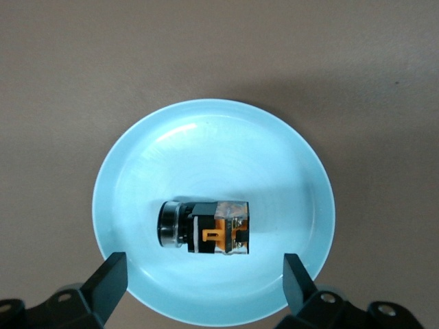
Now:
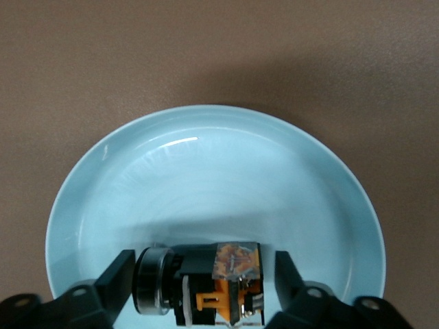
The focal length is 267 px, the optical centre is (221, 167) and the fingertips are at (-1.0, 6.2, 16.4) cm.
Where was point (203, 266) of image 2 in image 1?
[208, 211]
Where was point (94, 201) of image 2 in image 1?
[128, 166]
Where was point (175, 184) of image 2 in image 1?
[189, 156]
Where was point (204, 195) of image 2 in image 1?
[210, 165]
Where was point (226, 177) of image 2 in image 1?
[226, 153]
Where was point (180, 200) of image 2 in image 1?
[191, 168]
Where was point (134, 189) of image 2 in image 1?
[158, 159]
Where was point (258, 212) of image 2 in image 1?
[249, 180]
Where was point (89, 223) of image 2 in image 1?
[123, 183]
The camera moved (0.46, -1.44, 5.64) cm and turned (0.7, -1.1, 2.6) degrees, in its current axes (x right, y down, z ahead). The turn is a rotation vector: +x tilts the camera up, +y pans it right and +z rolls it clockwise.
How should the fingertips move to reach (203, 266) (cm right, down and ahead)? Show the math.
Match in image 1: (208, 211)
Lens distortion: small
Corrected for the turn = (208, 211) rotated by (-0.7, 1.1, -2.6) degrees = (215, 215)
Parallax in y = 215 − 266 = -51 px
Pixels from centre = 215 − 167 = 48 px
Depth = (focal length × move down − pixels from centre × move ahead) / parallax = (267 × (-1.44) − 48 × 5.64) / (-51) = (-384.48 − 270.72) / (-51) = -655.2 / (-51) = 12.8 cm
Right of the camera = (x − centre x) × depth / focal length = (203 − 221) × 12.8 / 267 = -0.9 cm
Down from the camera = (y − centre y) × depth / focal length = (266 − 167) × 12.8 / 267 = 4.7 cm
From the fingertips = (right, down, depth) − fingertips = (-0.9, 4.7, 12.8) − (-1.0, 6.2, 16.4) = (0.1, -1.5, -3.6) cm
Between the fingers? maybe
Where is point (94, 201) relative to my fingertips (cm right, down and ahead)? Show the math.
Match in image 1: (128, 166)
Lens distortion: small
Corrected for the turn = (128, 166) rotated by (-0.7, 1.1, -2.6) degrees = (134, 173)
Parallax in x = 134 − 94 = 40 px
Pixels from centre = 134 − 221 = -87 px
Depth = (focal length × move right − pixels from centre × move ahead) / parallax = (267 × 0.46 − (-87) × 5.64) / 40 = (122.82 − (-490.68)) / 40 = 613.5 / 40 = 15.3 cm
Right of the camera = (x − centre x) × depth / focal length = (94 − 221) × 15.3 / 267 = -7.3 cm
Down from the camera = (y − centre y) × depth / focal length = (201 − 167) × 15.3 / 267 = 1.9 cm
From the fingertips = (right, down, depth) − fingertips = (-7.3, 1.9, 15.3) − (-1.0, 6.2, 16.4) = (-6.3, -4.3, -1.1) cm
Between the fingers? no
